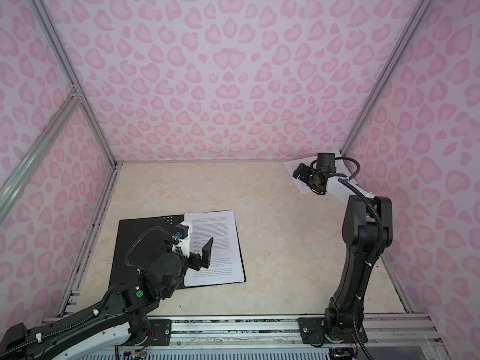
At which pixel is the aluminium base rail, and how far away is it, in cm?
(379, 329), 76.2 cm
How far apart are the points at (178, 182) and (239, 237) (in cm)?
39.8
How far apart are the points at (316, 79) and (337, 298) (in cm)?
79.1
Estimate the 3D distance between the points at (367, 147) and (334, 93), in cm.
29.3
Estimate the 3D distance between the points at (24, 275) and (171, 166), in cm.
71.6
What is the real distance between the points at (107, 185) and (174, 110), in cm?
51.1
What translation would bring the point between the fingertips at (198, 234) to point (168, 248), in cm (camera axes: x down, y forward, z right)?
2.5, -7.0, -8.1
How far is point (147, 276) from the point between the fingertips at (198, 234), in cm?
21.1
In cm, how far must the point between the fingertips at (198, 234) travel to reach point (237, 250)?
24.4
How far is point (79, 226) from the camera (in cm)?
99.0
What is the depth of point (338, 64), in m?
0.903
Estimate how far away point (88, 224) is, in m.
1.055
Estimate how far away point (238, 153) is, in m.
1.239
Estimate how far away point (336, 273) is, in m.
0.870
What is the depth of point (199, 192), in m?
1.108
